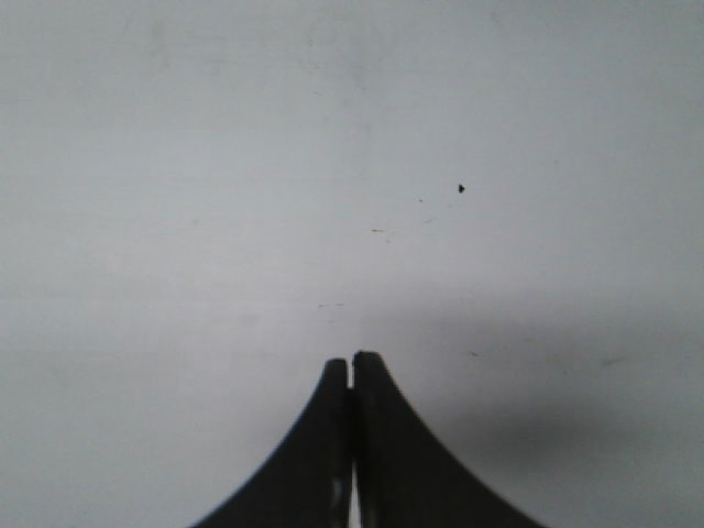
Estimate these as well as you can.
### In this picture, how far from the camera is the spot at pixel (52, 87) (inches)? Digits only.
12.7

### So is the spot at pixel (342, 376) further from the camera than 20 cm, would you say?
No

